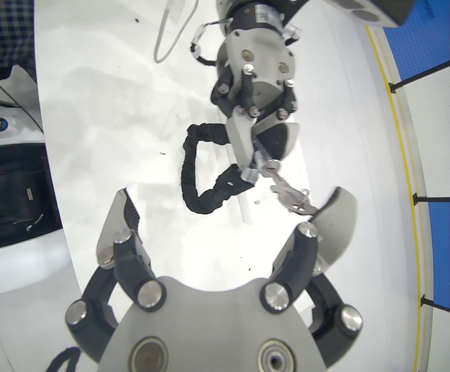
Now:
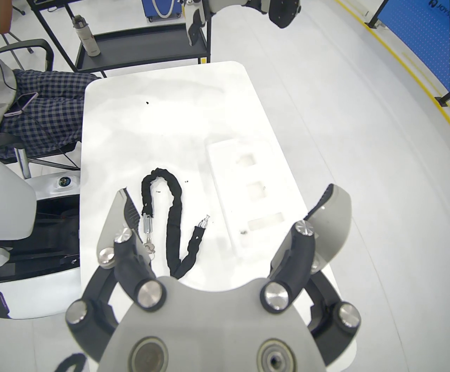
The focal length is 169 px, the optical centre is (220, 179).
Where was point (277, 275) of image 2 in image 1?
on the gripper
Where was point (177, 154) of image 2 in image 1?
[183, 105]
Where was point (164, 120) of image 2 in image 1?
[162, 52]
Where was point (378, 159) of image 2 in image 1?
[335, 131]
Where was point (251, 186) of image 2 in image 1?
hidden
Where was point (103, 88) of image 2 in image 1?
out of view
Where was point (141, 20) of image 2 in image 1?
out of view
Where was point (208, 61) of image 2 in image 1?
out of view
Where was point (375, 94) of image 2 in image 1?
[346, 67]
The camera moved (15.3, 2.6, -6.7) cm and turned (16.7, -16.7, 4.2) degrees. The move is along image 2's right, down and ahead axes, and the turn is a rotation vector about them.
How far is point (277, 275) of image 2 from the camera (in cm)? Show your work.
Match in image 1: it moves with the camera, so can't triangulate
Estimated depth ~ 6.7 cm
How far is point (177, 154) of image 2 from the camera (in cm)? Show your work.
Match in image 1: (183, 105)
Lens distortion: small
With the camera's turn undone = (183, 105) rotated by (-16.7, 16.7, -4.2) degrees = (231, 160)
Parallax in x = 231 - 177 = 54 px
Pixels from centre = 231 - 220 = 11 px
Depth = (focal length * move right - pixels from centre * move ahead) / parallax = (169 * 15.3 - 11 * (-6.7)) / 54 = (2585.7 - (-73.7)) / 54 = 2659.4 / 54 = 49.2 cm
